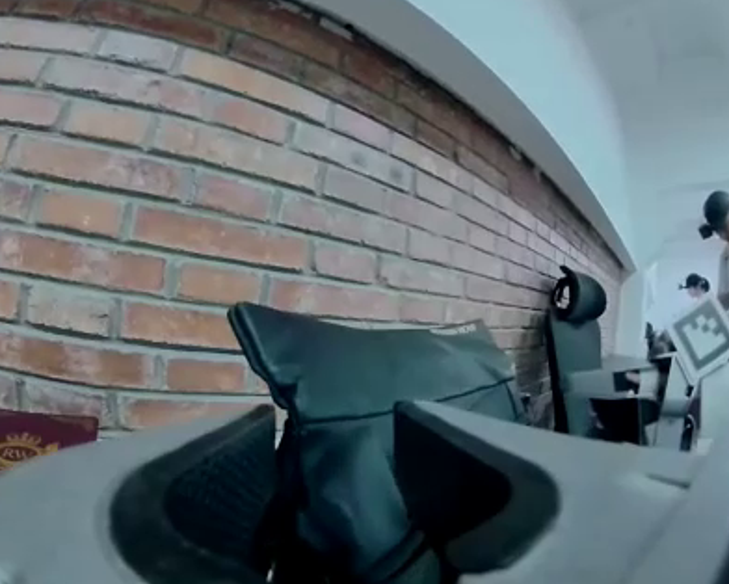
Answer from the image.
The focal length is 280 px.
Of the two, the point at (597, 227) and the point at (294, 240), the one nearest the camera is the point at (294, 240).
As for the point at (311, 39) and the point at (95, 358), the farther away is the point at (311, 39).
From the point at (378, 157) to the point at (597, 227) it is 127.6 centimeters.
